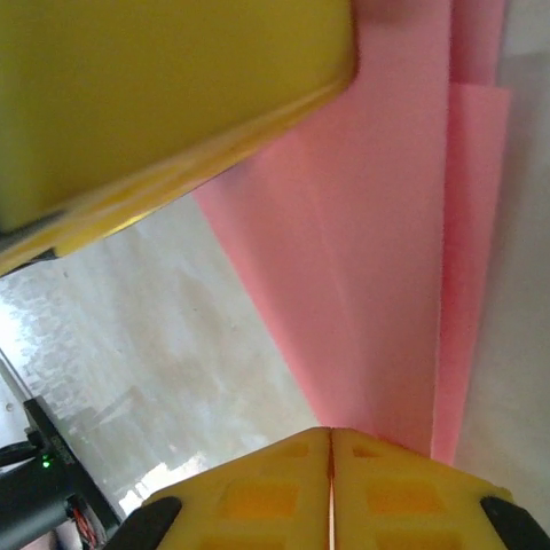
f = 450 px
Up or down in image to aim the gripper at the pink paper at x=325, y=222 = up
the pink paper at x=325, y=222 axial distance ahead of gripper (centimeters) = 0.6
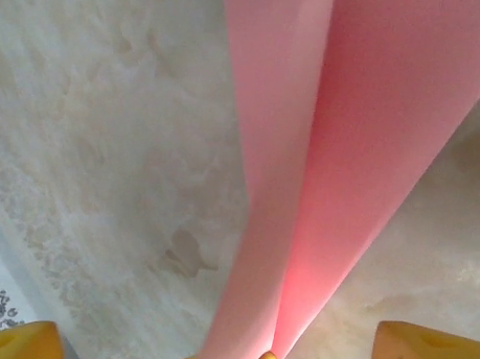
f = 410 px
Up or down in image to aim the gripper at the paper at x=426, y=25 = up
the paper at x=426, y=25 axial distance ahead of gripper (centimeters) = 2.4
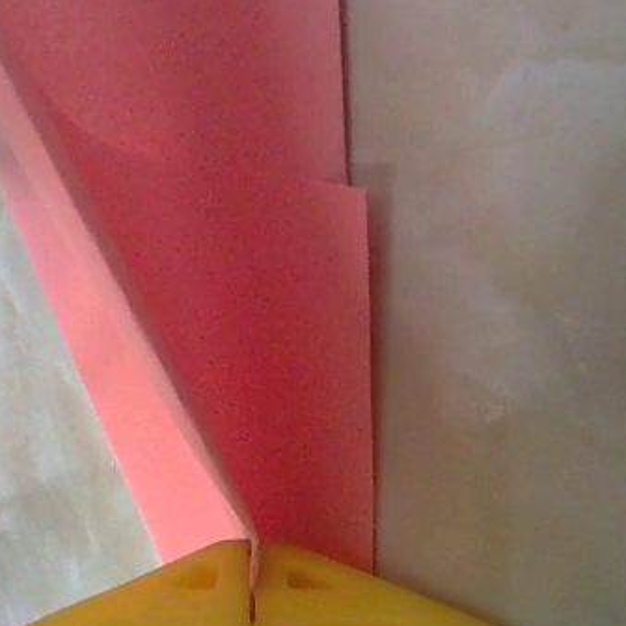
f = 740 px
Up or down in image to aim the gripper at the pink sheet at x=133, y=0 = up
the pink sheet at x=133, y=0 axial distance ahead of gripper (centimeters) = 3.7
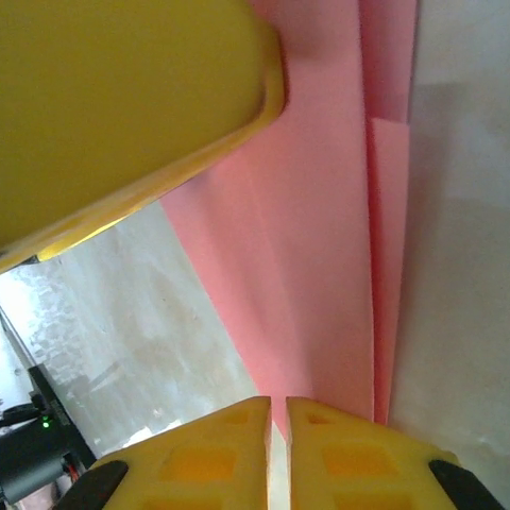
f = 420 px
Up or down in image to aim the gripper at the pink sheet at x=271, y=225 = up
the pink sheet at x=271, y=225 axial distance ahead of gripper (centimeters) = 1.1
